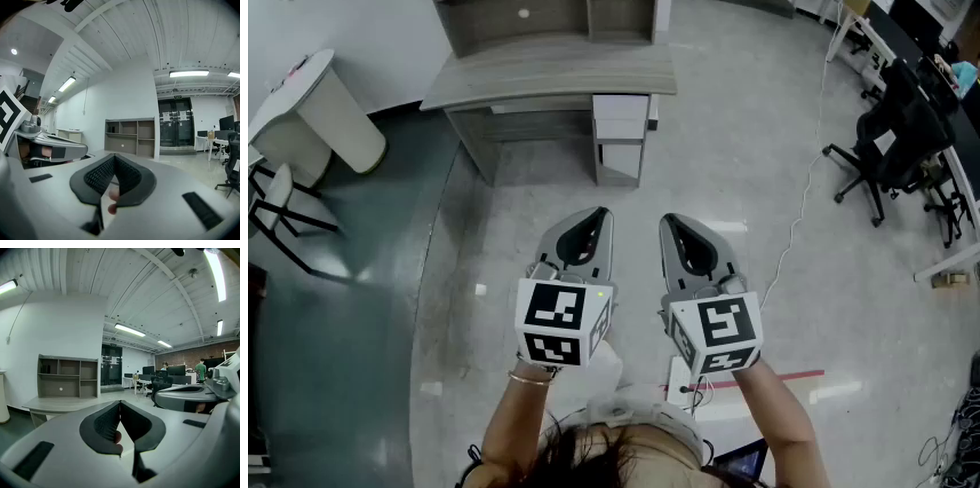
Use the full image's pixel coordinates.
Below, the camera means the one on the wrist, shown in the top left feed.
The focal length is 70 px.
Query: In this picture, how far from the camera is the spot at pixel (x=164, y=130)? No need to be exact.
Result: Looks like 320 centimeters.
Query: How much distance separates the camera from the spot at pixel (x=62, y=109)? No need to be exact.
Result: Close to 284 centimeters.
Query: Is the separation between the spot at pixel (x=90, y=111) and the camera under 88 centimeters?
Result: No.
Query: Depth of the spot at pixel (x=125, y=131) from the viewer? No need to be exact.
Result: Roughly 124 centimeters.
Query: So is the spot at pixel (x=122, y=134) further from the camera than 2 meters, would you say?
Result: No.
